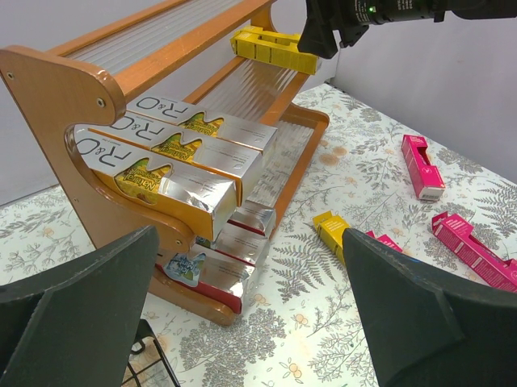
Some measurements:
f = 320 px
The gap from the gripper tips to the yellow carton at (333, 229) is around 34 cm.
